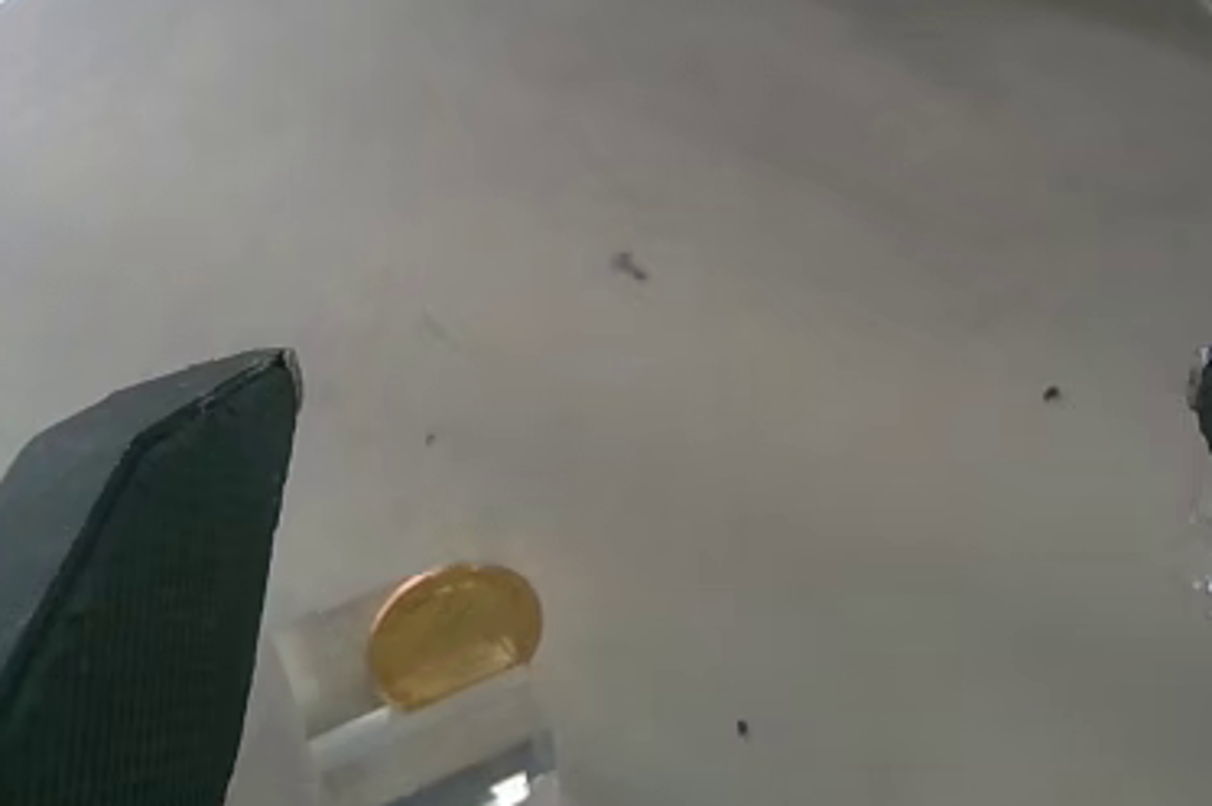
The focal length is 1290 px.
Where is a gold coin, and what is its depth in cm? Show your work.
Position in the image: (459, 625)
Endpoints: (367, 665), (534, 593)
Size in pixels = √((534 - 367)² + (665 - 593)²) = 182 px
Real size ≈ 2.3 cm
Distance from the camera = focal length × real size / size in pixels = 1290 × 2.3 / 182 = 16.3 cm
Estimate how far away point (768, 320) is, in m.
0.238
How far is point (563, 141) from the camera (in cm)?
27.3
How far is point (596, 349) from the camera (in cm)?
23.2
